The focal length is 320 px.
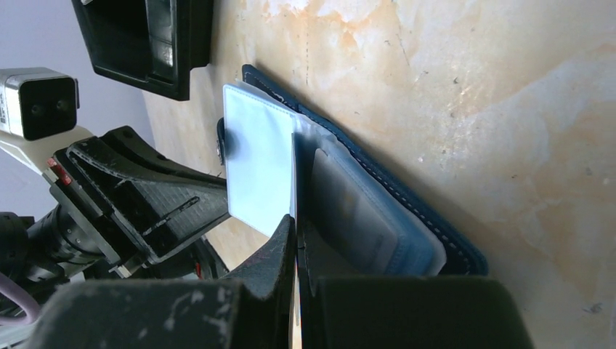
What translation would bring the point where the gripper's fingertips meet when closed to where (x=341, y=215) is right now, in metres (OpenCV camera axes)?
(0.018, -0.004, -0.020)

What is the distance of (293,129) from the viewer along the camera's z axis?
15.3cm

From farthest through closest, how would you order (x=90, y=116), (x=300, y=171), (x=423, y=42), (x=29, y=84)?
(x=90, y=116) > (x=29, y=84) > (x=300, y=171) > (x=423, y=42)

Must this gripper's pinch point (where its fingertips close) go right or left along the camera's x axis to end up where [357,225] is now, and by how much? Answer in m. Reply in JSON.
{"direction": "right", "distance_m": 0.023}

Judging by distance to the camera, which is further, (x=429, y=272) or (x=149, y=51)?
(x=149, y=51)

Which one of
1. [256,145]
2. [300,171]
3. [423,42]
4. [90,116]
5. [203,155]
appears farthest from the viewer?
[90,116]

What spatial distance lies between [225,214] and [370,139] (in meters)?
0.135

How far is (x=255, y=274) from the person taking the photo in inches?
3.09

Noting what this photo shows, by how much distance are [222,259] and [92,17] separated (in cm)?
29.1

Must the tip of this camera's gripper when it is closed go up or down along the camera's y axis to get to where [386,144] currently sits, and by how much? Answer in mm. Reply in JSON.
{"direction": "up", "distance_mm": 32}

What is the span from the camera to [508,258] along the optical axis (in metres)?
0.086

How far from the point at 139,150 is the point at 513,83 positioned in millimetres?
241

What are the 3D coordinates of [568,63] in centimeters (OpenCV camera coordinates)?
(5.4, -2.3, 6.4)

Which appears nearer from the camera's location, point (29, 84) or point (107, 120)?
point (29, 84)

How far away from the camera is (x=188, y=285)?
3.3 cm

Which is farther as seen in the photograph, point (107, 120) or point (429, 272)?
point (107, 120)

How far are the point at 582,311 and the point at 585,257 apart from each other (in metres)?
0.014

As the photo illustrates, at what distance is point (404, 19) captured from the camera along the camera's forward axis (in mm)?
94

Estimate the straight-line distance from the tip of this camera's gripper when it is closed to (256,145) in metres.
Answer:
0.054

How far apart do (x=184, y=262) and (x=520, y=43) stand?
49.1cm

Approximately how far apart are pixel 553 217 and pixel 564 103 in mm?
26

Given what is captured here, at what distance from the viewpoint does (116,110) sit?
2.145 ft

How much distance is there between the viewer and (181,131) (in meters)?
0.407

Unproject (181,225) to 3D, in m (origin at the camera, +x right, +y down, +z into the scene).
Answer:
(-0.089, 0.035, 0.220)

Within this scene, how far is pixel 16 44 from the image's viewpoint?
0.545 meters

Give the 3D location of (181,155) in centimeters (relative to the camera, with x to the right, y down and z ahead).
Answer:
(-17.9, -2.9, 44.3)

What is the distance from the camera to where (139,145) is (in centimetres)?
24.3
